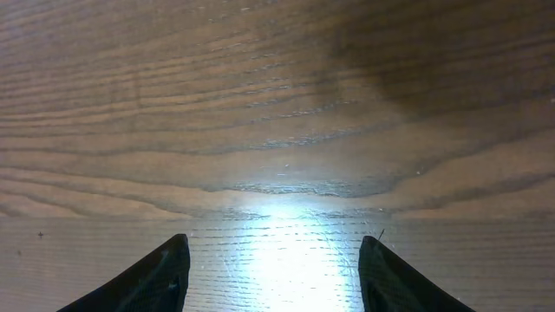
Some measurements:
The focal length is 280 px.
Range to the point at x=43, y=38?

The depth is 21.9 centimetres.

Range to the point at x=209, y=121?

The depth is 19.1 centimetres.

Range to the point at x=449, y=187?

The depth is 15.7 centimetres.

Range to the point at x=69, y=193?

The depth is 23.7 centimetres.

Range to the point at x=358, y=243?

The depth is 17.6 centimetres.

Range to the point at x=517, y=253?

The depth is 15.3 centimetres.

